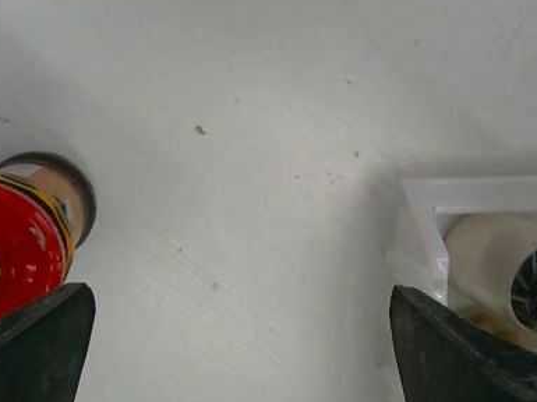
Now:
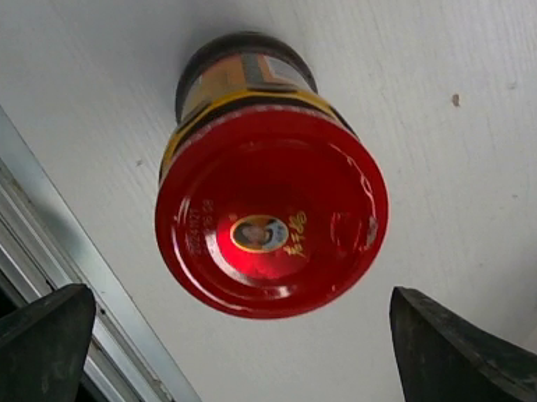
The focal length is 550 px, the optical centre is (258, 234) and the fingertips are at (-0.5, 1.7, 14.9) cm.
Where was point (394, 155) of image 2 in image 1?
[181, 191]
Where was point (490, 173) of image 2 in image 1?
[265, 169]
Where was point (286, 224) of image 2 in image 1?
out of view
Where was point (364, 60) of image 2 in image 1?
[114, 135]
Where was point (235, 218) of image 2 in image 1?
out of view
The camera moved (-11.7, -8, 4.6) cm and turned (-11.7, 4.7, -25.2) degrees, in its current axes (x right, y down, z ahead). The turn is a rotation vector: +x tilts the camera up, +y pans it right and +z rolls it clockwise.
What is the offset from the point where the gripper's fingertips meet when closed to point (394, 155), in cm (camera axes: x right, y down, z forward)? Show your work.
Match in image 1: (181, 191)
Lens distortion: small
Without the rotation = (181, 191) rotated by (11.7, -4.7, 25.2) degrees = (184, 36)
Parallax in x = 184 - 394 = -210 px
Pixels from centre = 184 - 258 = -74 px
Depth = (focal length × move right - pixels from centre × move ahead) / parallax = (550 × (-11.7) - (-74) × 4.6) / (-210) = (-6435 - (-340.4)) / (-210) = -6094.6 / (-210) = 29.0 cm
Right of the camera = (x - centre x) × depth / focal length = (394 - 258) × 29.0 / 550 = 7.2 cm
Down from the camera = (y - centre y) × depth / focal length = (155 - 234) × 29.0 / 550 = -4.2 cm
Offset = (right, down, depth) - fingertips = (7.2, -4.2, 29.0) - (-0.5, 1.7, 14.9) = (7.7, -5.9, 14.1) cm
If I closed now, would that point be between the fingertips? no
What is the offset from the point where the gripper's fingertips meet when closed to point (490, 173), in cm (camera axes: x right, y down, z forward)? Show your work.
Match in image 1: (265, 169)
Lens distortion: small
Without the rotation = (265, 169) rotated by (11.7, -4.7, 25.2) degrees = (274, 54)
Parallax in x = 274 - 490 = -216 px
Pixels from centre = 274 - 258 = 16 px
Depth = (focal length × move right - pixels from centre × move ahead) / parallax = (550 × (-11.7) - 16 × 4.6) / (-216) = (-6435 - 73.6) / (-216) = -6508.6 / (-216) = 30.1 cm
Right of the camera = (x - centre x) × depth / focal length = (490 - 258) × 30.1 / 550 = 12.7 cm
Down from the camera = (y - centre y) × depth / focal length = (173 - 234) × 30.1 / 550 = -3.3 cm
Offset = (right, down, depth) - fingertips = (12.7, -3.3, 30.1) - (-0.5, 1.7, 14.9) = (13.2, -5.0, 15.2) cm
If I closed now, would that point be between the fingertips? no
